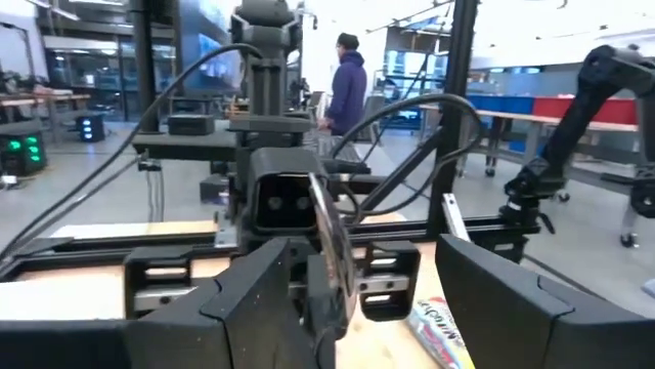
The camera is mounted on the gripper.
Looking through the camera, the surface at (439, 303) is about 0.423 meters away.
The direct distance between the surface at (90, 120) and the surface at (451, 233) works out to 5.752 meters.
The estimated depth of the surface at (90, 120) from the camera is 4.846 meters.
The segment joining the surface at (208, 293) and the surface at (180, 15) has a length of 0.908 meters.
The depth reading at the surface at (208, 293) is 0.067 meters.
